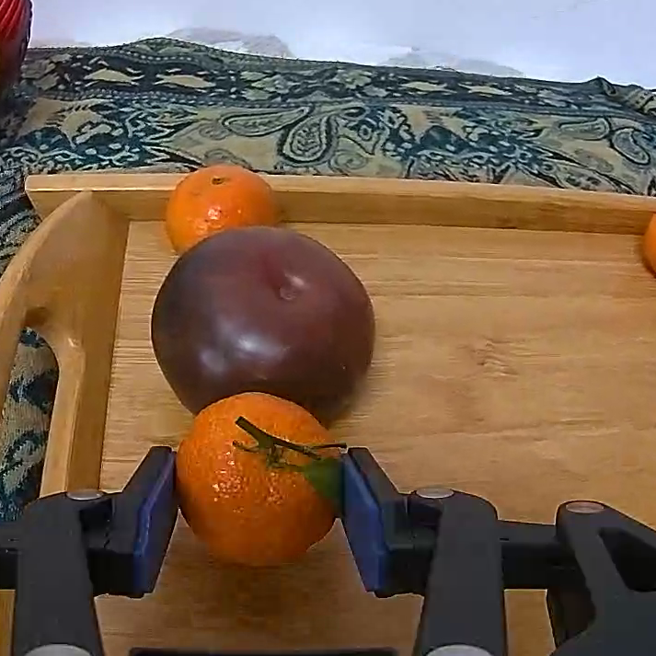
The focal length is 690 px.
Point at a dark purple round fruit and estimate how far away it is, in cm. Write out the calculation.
Location: (253, 309)
Edge pixels: (153, 312), (373, 331)
Size in pixels = √((373 − 153)² + (331 − 312)²) = 221 px
Physical size ≈ 6.5 cm
Distance from the camera = focal length × physical size ÷ size in pixels = 690 × 6.5 ÷ 221 = 20.3 cm
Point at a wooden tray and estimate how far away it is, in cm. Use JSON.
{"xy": [539, 371], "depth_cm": 23.0}
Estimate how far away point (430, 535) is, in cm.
10.2
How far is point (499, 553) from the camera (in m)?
0.08
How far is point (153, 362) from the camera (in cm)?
22.3
